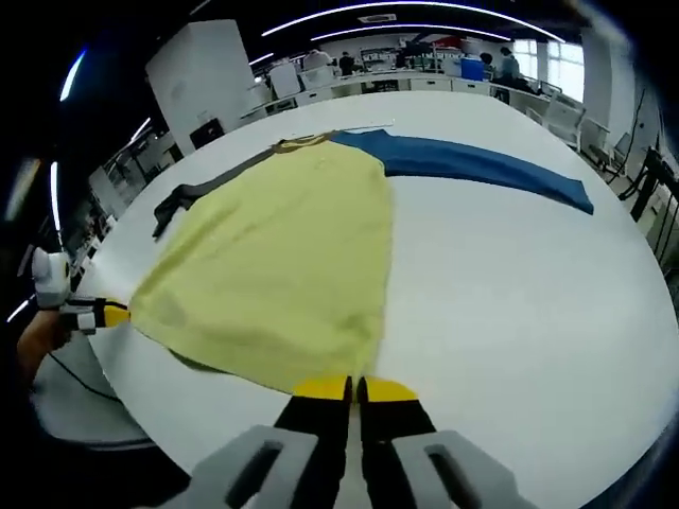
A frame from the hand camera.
Is the grey sleeve at [196, 196] or the spot at pixel [234, 209] the nearer one?
spot at pixel [234, 209]
For this image, is the camera closer to the spot at pixel [234, 300] or not, when compared with the blue strip at [477, 164]? True or false?
true
How far is the spot at pixel [296, 99] located from the blue strip at [477, 164]? (in centimetres) Just the number.
231.5
Where along the depth axis is the spot at pixel [279, 132], counting from the camera? (in centimetres) Just the number.
55.0
